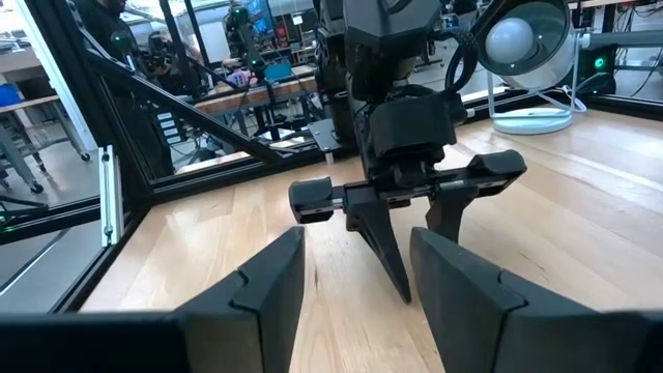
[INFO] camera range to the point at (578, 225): 28.1 centimeters
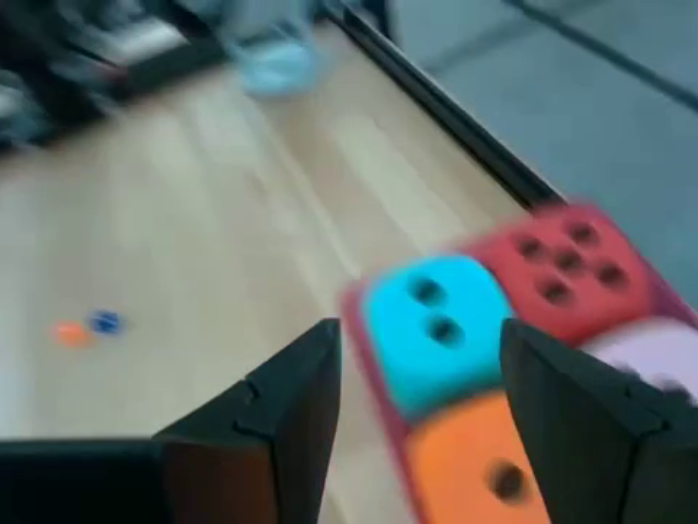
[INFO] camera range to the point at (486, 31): 200.4 centimeters
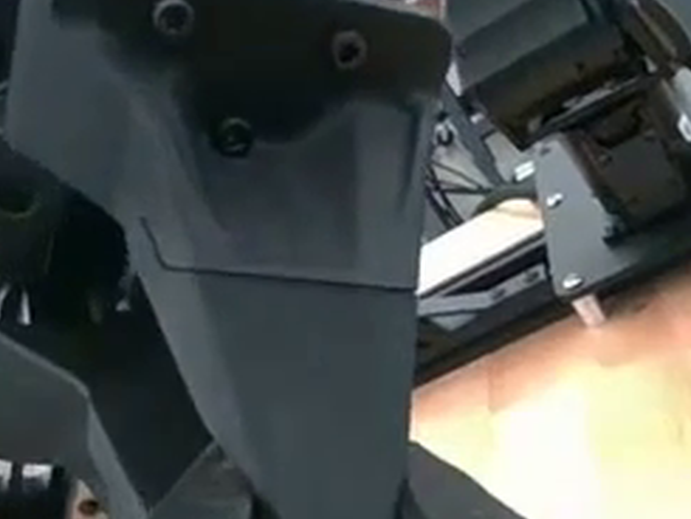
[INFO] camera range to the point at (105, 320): 13.9 centimeters
